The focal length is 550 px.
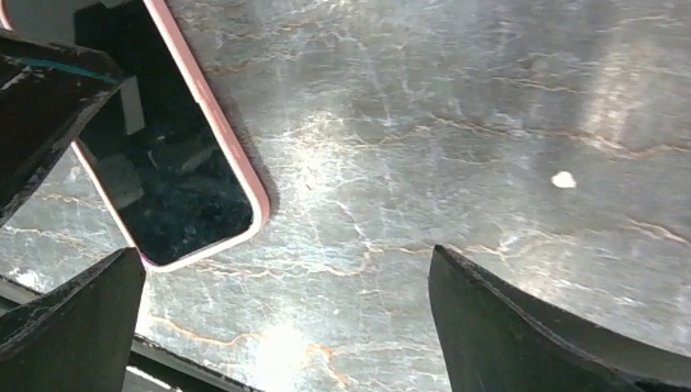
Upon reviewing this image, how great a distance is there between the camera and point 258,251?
25.1 cm

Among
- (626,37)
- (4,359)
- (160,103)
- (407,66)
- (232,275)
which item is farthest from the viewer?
(232,275)

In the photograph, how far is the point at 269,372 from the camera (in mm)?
274

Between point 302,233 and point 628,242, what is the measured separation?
0.409 feet

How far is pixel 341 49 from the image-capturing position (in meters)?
0.210

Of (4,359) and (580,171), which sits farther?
(580,171)

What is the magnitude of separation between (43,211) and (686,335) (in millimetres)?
300

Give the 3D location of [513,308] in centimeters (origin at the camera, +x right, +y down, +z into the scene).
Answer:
(3.0, 2.0, 10.2)

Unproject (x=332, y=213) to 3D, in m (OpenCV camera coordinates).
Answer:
(-0.006, 0.007, 0.234)

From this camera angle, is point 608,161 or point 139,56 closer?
point 608,161

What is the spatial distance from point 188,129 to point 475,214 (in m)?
0.122

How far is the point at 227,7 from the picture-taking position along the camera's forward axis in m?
0.217

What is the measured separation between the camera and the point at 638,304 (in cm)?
21.0

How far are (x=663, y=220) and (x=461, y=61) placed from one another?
0.088 meters

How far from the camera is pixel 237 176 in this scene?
22.9cm

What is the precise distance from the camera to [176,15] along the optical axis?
225mm

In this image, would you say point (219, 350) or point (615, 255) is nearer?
point (615, 255)

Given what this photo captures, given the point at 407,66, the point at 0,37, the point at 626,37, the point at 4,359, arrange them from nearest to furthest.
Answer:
the point at 4,359 → the point at 0,37 → the point at 626,37 → the point at 407,66

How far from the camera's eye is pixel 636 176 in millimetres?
196

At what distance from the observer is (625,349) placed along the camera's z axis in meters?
0.085

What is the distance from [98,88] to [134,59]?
4.6 centimetres

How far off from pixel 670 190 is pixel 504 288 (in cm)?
11.2

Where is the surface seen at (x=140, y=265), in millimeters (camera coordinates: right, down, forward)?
(-56, 19, 144)
